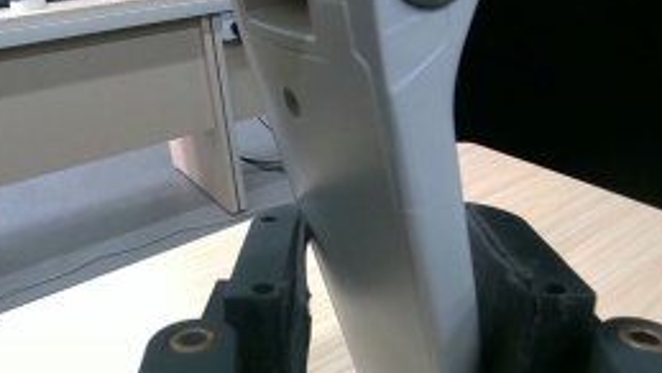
[request] How far from the camera would you say the desk at column 8, row 95 is? (in millimetres)
[reply] Roughly 1453 mm
[request] Which is further off, the spot at pixel column 131, row 282 or the spot at pixel column 527, row 307?
[reply] The spot at pixel column 131, row 282
[request] Find the distance between the spot at pixel column 484, row 14 and the camera. (in millimetres)
[reply] Roughly 1455 mm
[request] Say the depth of the spot at pixel column 435, row 203. (in millimetres)
[reply] Roughly 92 mm
[request] Answer this for the image: the spot at pixel column 60, row 318 closer to the camera than the spot at pixel column 164, row 49? Yes or no?
[reply] Yes
